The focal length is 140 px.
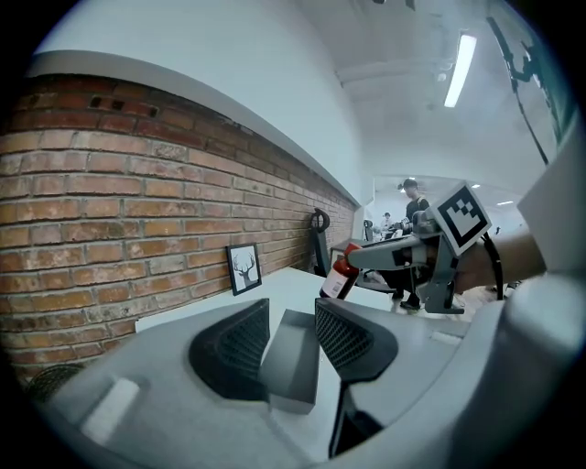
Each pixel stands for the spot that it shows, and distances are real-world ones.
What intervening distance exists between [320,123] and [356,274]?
1.01 meters

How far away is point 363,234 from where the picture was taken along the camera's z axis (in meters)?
2.74

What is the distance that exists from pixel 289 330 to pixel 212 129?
0.72 meters

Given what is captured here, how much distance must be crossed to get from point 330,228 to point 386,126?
280.6 cm

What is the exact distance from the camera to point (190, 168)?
1.204ft

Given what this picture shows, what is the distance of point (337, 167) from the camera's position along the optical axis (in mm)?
1113

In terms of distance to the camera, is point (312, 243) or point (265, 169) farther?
point (312, 243)

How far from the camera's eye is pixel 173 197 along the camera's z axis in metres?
0.34

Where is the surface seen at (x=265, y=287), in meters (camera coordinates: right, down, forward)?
(-0.125, 0.254, 0.617)

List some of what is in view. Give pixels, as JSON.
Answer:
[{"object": "ceiling strip light", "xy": [461, 69]}]

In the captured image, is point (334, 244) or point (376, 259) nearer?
point (376, 259)

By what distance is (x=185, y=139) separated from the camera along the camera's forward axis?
0.33m

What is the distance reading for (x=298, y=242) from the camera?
97.8 cm

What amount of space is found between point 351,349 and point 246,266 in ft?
1.85

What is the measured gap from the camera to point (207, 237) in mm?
451

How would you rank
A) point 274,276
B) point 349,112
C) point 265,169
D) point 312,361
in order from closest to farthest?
point 312,361 → point 265,169 → point 274,276 → point 349,112

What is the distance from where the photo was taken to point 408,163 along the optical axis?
2130 mm

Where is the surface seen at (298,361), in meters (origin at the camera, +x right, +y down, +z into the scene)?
(0.015, 0.305, 0.258)
